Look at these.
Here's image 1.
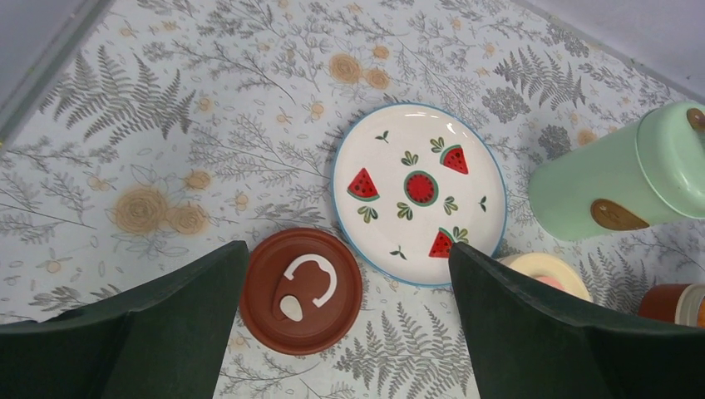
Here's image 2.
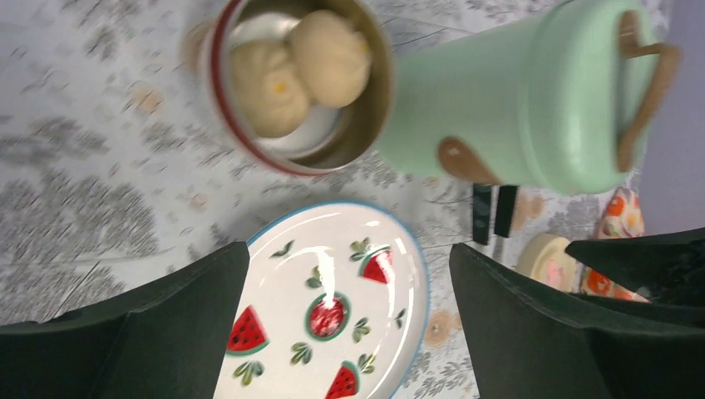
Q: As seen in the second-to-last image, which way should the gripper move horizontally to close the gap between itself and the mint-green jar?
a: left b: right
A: b
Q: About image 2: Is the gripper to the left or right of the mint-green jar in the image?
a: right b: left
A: b
